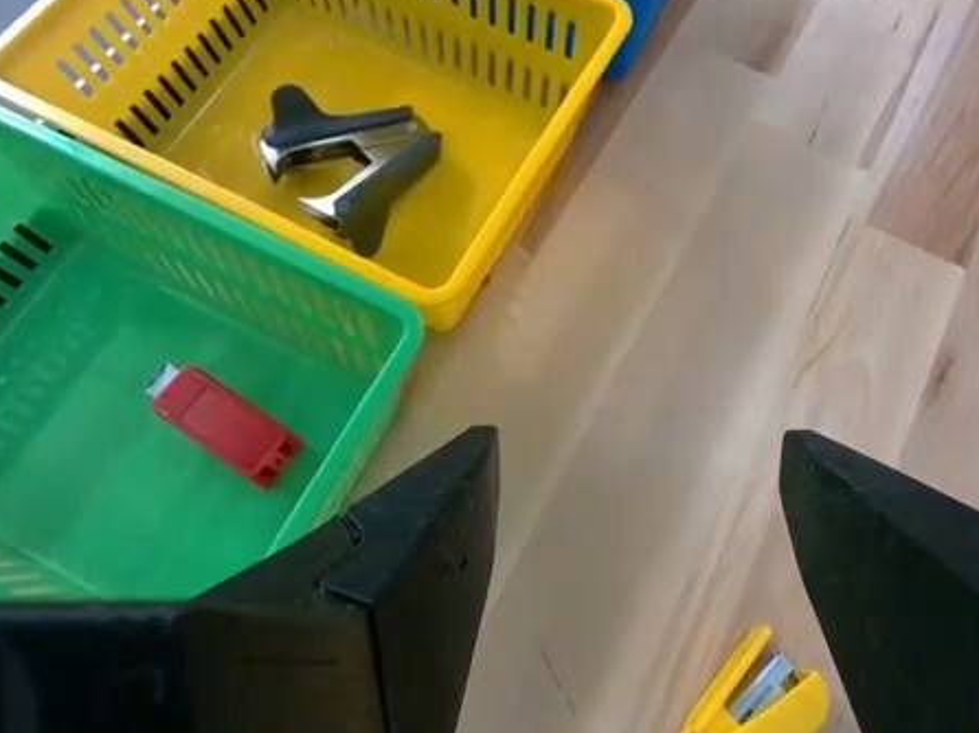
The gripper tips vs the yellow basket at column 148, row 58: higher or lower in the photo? lower
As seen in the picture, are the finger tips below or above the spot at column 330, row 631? above
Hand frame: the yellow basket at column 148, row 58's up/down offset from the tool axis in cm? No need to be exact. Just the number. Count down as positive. -7
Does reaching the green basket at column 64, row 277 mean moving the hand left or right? left
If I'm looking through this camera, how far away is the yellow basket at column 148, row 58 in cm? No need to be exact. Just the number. 23
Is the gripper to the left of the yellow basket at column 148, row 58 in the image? no
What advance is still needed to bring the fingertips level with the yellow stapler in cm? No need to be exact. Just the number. 5
